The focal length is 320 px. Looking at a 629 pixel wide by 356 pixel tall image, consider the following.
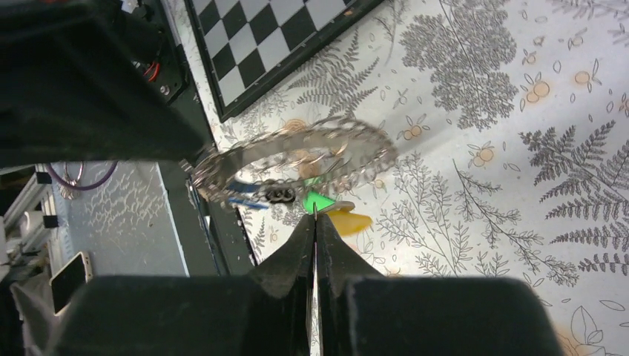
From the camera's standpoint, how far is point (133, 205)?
52.7cm

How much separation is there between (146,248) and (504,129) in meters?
0.509

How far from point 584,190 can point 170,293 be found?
10.90 inches

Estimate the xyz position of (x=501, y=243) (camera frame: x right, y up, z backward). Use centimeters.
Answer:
(14.3, -4.8, -24.8)

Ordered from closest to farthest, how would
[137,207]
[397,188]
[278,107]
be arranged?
1. [397,188]
2. [278,107]
3. [137,207]

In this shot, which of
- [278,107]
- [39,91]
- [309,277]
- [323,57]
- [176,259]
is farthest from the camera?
[176,259]

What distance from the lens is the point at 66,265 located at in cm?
64.6

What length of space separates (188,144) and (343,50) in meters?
0.216

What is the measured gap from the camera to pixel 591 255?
219 mm

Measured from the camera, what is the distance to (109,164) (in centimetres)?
57.5

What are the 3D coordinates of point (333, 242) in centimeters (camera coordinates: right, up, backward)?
(0.5, -2.0, -10.5)

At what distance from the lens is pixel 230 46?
1.269 ft

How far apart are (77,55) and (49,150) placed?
0.144 ft

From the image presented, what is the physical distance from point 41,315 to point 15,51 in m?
0.954

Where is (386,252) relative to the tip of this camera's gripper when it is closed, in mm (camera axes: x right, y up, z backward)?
(65, -47, -148)

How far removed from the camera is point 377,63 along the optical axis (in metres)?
0.308

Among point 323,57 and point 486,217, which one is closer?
point 486,217

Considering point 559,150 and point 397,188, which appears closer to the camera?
point 559,150

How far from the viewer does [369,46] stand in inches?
12.30

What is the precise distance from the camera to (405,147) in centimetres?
29.1

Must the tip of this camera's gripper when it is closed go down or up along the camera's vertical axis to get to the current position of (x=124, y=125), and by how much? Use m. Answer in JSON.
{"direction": "up", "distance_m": 0.045}

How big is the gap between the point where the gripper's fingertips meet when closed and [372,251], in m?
0.171

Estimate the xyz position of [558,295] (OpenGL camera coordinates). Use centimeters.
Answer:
(17.3, -8.2, -22.8)

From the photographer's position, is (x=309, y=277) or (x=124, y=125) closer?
(x=309, y=277)

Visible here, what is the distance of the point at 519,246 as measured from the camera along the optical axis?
241mm

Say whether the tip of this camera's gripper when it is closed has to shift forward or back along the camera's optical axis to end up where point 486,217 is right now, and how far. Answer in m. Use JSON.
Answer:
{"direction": "forward", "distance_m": 0.105}

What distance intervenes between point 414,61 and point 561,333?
0.241m
